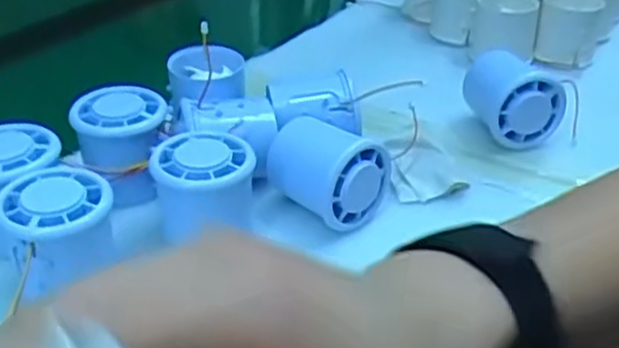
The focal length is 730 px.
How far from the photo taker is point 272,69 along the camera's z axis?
0.624 meters

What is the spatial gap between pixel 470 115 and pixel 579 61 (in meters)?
0.152

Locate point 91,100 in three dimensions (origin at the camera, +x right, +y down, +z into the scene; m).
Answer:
(-0.133, -0.045, 0.449)

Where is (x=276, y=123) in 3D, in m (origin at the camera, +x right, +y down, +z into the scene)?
(-0.021, -0.032, 0.459)

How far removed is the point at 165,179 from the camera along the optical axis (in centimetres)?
38.7

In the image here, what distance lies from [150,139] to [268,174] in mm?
74

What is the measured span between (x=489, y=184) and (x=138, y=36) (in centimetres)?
127.7

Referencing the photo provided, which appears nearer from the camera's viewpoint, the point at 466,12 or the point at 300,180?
the point at 300,180

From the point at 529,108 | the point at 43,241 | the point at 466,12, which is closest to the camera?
the point at 43,241

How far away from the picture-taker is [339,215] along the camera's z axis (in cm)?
42.6

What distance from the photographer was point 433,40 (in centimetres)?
67.3

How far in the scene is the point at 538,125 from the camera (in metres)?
0.506

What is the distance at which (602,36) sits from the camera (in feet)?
2.266

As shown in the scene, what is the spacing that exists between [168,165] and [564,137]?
285mm

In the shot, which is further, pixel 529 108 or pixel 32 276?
pixel 529 108

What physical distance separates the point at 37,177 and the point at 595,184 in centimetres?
27.1

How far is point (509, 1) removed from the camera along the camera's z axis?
0.630 meters

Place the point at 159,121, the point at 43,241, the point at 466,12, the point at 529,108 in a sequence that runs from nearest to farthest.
the point at 43,241, the point at 159,121, the point at 529,108, the point at 466,12

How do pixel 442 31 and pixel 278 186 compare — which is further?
pixel 442 31

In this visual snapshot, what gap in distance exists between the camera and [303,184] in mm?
444

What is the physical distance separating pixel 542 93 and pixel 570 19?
0.501ft

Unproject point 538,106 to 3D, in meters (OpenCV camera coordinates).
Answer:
(0.158, -0.047, 0.499)

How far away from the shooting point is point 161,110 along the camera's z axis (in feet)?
1.482
